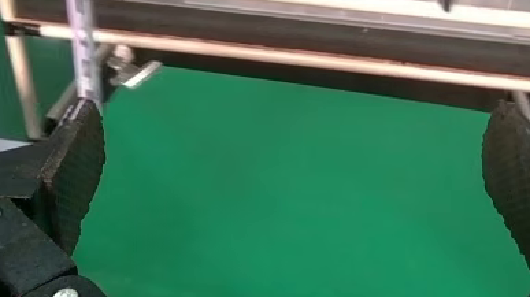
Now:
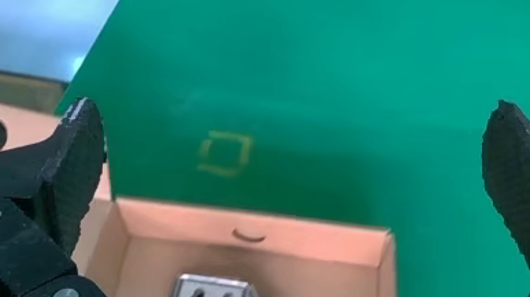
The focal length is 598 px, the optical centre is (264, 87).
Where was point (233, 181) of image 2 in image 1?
out of view
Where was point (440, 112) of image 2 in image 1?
out of view
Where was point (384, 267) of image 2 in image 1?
out of view
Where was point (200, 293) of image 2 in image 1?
out of view
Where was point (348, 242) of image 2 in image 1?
out of view
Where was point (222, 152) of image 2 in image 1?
out of view
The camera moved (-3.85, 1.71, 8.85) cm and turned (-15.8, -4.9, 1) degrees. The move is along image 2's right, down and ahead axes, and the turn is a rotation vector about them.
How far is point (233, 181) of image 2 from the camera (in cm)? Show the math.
Match in image 1: out of view, so can't triangulate
Estimated depth: about 41.5 cm
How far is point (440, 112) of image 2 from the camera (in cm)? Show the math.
Match in image 1: out of view, so can't triangulate
Estimated depth: about 44.9 cm
